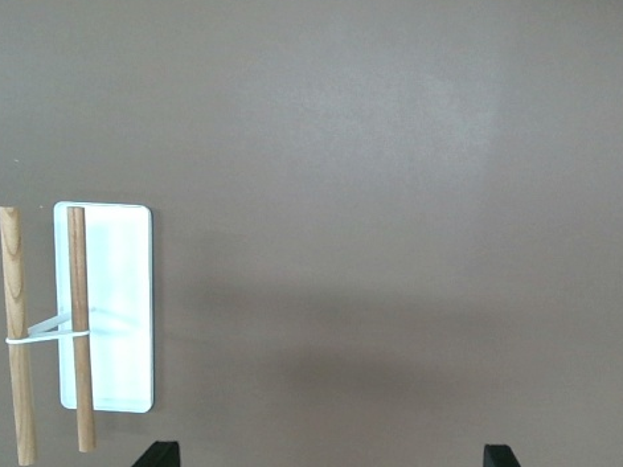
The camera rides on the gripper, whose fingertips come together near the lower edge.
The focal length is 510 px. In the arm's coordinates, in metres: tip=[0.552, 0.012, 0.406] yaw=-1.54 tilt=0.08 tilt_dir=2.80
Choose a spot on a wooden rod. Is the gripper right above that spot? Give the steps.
Wooden rod: at (8, 214)
Going straight down, the gripper lands at: (367, 258)
Error right in the image ~ -0.279 m
Error up in the image ~ 0.066 m
Image right, in the arm's axes = (cos(yaw), sin(yaw)) = (cos(-1.54), sin(-1.54)) = (0.031, -1.000)
Image up, in the arm's axes = (-sin(yaw), cos(yaw)) = (1.000, 0.031)
Move = error right * image right + error up * image up = -0.279 * (0.031, -1.000) + 0.066 * (1.000, 0.031) = (0.057, 0.281) m
New position = tip + move = (0.552, 0.012) + (0.057, 0.281) = (0.609, 0.293) m
Distance to move = sqrt(0.057**2 + 0.281**2) = 0.287 m
Lined up (within 0.02 m)? 0.287 >= 0.02, so no
